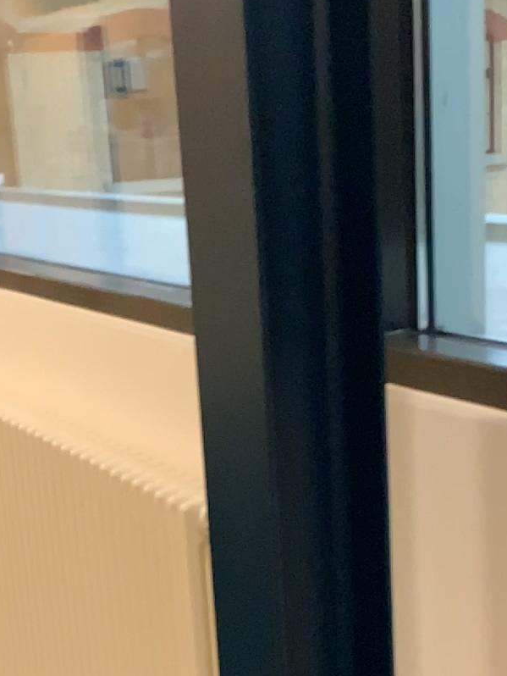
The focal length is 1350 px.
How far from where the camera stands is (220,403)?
1.45 m

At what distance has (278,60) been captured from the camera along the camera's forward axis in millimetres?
1390

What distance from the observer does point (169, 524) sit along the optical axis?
2.12 meters

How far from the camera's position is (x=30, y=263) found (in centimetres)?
298

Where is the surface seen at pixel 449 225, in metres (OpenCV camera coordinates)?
(0.26, -0.15, 1.81)

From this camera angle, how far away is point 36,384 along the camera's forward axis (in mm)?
2827

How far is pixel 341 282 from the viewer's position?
1499 millimetres

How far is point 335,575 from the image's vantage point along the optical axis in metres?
1.55

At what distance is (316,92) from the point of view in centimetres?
145

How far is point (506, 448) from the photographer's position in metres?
1.54

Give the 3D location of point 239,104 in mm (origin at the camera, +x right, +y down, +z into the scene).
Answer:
(-13, -226, 1367)
